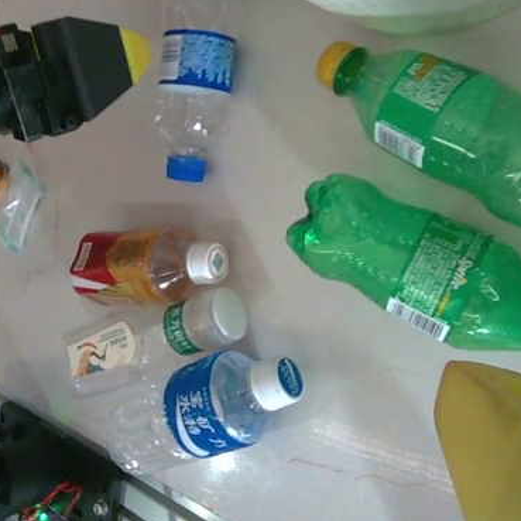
(1) Measured horizontally, which is nearer the left border of the photo: the blue Pocari Sweat bottle at (204, 412) or the green bottle at (442, 276)? Return JSON.
Solution: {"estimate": "the blue Pocari Sweat bottle"}
(2) Suppose someone at the camera is told the green bottle at (442, 276) is rightward of the white-capped bottle at (113, 350). Were they told the truth? Return JSON.
Solution: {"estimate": "yes"}
(3) Suppose the blue Pocari Sweat bottle at (204, 412) is to be moved into the white-capped bottle at (113, 350)'s column of the photo. Is the needed shift toward the right? Return JSON.
Solution: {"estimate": "no"}
